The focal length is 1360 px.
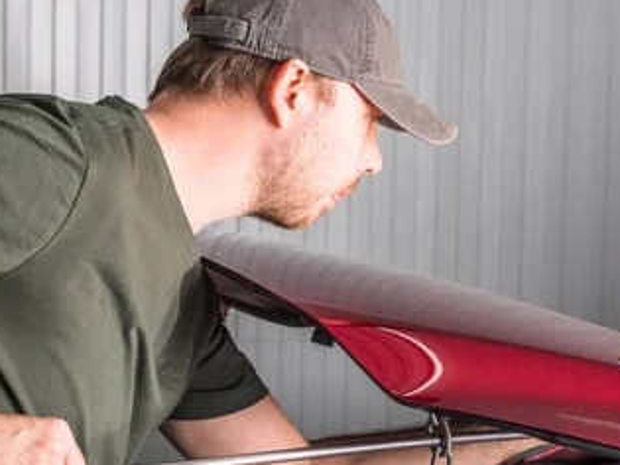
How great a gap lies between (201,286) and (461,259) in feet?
10.2

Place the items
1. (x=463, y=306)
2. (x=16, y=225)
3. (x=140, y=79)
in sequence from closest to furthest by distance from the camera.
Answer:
(x=16, y=225)
(x=463, y=306)
(x=140, y=79)

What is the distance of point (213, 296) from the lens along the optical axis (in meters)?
2.01

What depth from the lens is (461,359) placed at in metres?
1.78

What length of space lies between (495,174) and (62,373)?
11.5 feet

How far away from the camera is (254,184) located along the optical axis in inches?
72.9

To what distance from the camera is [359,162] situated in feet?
6.25

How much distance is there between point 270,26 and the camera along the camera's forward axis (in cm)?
177

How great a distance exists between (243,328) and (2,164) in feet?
10.5

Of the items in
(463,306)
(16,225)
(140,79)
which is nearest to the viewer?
(16,225)

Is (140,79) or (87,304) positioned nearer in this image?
(87,304)

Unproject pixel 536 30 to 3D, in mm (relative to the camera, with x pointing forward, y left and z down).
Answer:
(5024, -825, -736)

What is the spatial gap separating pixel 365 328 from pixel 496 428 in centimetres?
22

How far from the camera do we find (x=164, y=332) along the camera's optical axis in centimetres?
188

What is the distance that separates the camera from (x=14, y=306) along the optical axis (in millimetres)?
1636

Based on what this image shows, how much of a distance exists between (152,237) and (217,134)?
0.17m

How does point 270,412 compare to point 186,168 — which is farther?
point 270,412

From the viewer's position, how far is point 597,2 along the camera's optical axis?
5104 mm

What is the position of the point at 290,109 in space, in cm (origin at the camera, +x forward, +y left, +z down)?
(180, 3, -16)

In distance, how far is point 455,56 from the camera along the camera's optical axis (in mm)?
4922

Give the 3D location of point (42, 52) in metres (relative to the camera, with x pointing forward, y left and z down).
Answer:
(4.42, 0.87, -0.59)

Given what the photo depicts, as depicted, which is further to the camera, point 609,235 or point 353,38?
point 609,235

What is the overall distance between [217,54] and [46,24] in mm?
2750
